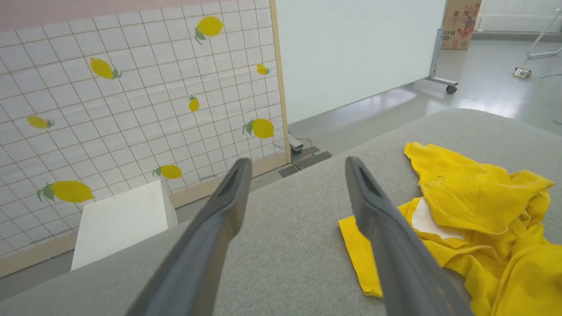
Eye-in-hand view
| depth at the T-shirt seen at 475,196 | 10 inches |
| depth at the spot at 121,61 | 21 inches |
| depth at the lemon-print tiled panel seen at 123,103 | 23 inches |
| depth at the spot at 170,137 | 27 inches |
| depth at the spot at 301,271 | 10 inches |
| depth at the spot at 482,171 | 11 inches |
